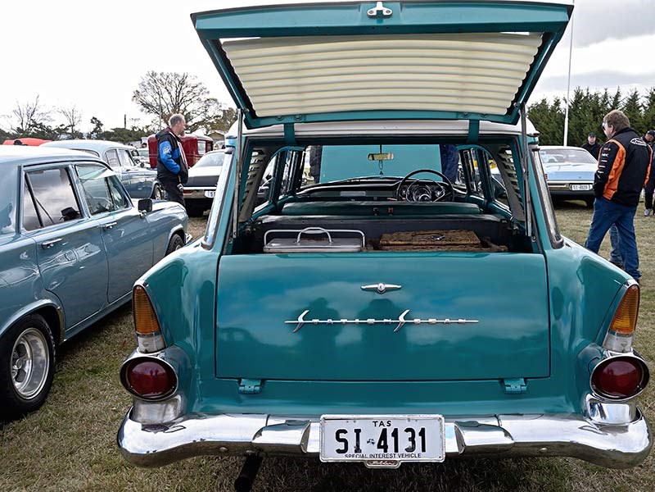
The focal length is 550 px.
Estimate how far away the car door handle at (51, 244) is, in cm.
374.0
